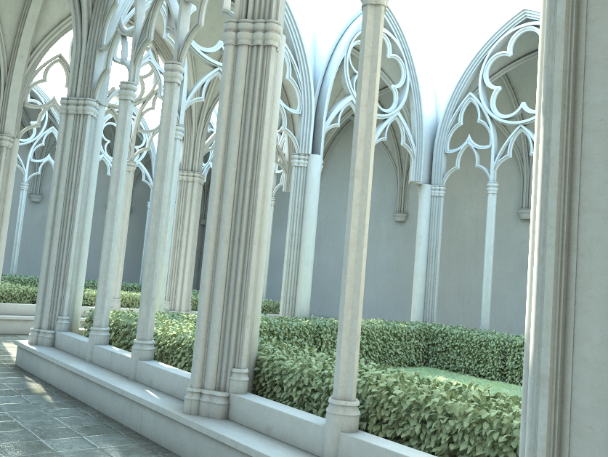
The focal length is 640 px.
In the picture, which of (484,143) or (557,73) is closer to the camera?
(557,73)

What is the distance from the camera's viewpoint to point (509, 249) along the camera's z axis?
1823 centimetres

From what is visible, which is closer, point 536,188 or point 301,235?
point 536,188

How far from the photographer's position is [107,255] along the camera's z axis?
27.5 ft

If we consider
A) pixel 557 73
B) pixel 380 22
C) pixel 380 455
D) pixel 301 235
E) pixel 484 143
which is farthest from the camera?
pixel 484 143

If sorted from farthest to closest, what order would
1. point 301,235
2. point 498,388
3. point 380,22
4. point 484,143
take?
point 484,143 > point 301,235 > point 498,388 > point 380,22

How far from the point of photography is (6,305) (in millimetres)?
13444

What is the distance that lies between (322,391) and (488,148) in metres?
9.79

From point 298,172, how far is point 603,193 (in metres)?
9.50

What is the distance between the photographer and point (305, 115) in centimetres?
1259

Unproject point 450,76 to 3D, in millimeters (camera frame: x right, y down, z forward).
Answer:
(3756, -3880, 16465)

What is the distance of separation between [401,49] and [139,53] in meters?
7.51

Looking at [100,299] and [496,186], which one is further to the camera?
[496,186]

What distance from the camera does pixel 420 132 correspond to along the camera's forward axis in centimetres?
1476

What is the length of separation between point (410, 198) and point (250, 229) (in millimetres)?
15818

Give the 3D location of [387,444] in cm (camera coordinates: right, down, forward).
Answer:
(57, 147, 447)

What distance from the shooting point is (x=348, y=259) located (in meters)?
4.84

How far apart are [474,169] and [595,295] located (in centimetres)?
1674

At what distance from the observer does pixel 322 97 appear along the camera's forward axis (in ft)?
42.5

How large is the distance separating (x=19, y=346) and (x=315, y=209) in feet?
18.9

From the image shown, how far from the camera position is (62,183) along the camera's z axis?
9.57 meters

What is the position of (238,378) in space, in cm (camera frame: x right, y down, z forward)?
(-59, 134, 582)

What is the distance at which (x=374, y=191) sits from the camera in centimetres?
2253
